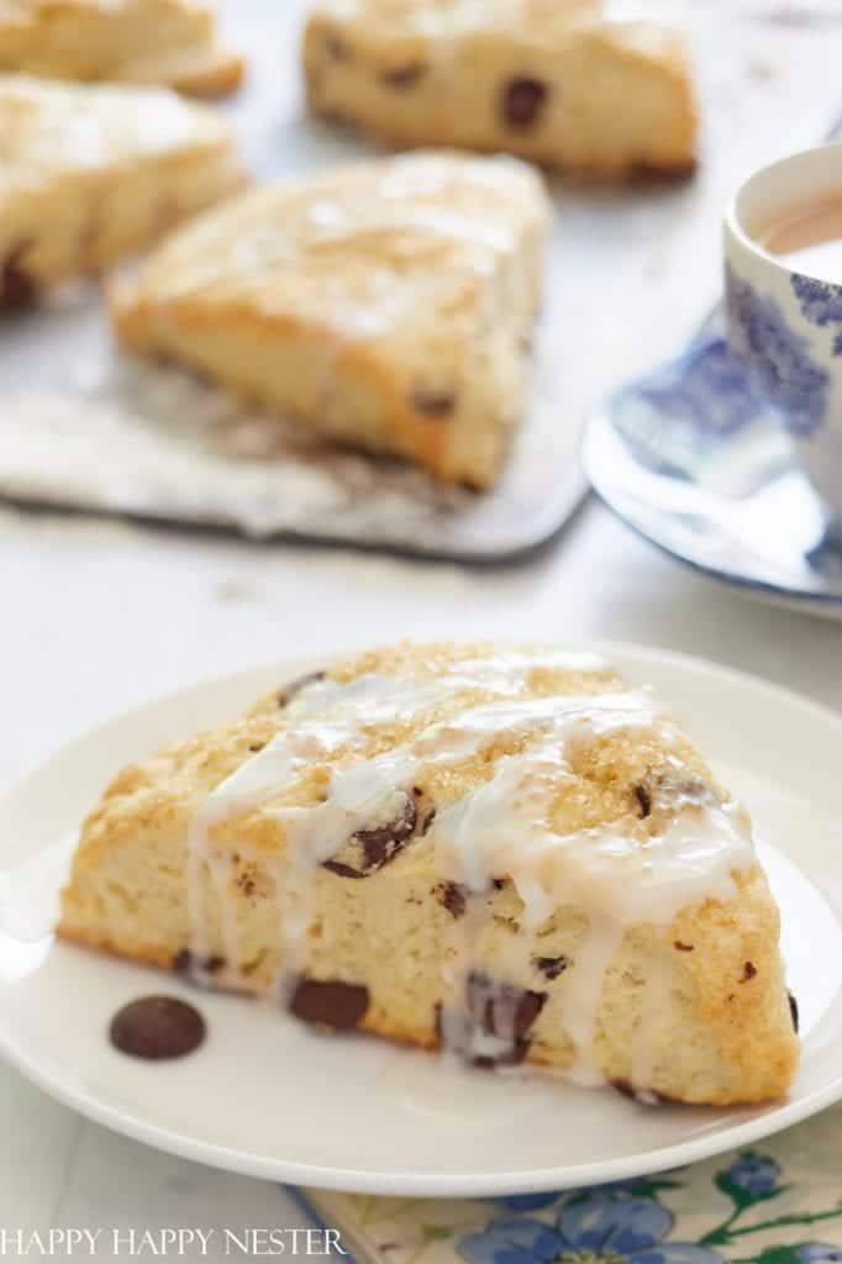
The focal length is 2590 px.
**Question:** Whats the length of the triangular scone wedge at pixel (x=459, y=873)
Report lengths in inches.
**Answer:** 4.2 in

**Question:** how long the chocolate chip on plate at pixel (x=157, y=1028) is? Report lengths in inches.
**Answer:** 0.6 in

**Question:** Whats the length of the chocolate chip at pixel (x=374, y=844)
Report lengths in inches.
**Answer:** 0.6 in

